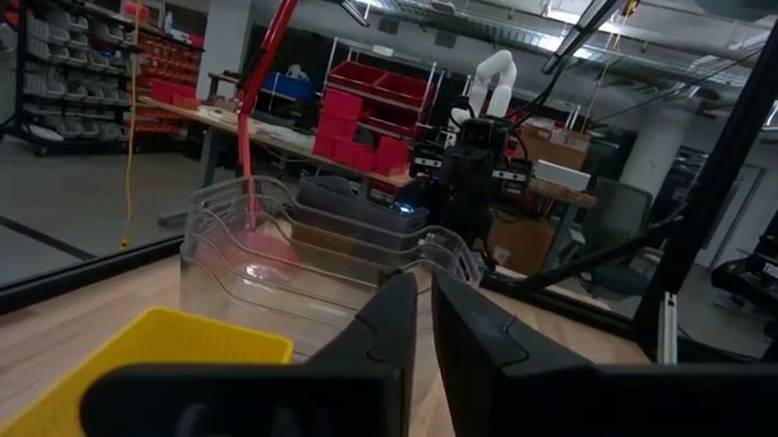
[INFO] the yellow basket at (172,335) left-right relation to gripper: left
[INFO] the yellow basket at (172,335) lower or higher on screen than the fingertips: lower
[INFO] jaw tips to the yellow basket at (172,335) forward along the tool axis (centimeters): 15.3
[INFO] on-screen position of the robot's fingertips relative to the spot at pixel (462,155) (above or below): below
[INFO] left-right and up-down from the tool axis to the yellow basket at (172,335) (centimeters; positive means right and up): (-17.8, -12.7)
